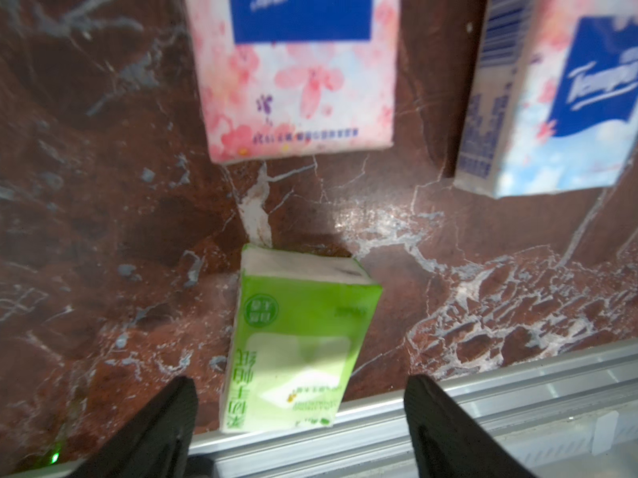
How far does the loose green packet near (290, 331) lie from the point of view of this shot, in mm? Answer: Roughly 95 mm from the viewpoint.
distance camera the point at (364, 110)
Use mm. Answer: About 72 mm.
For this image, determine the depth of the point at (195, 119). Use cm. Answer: It's about 8.7 cm away.
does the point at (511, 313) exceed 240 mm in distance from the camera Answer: no
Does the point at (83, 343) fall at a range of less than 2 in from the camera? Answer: no
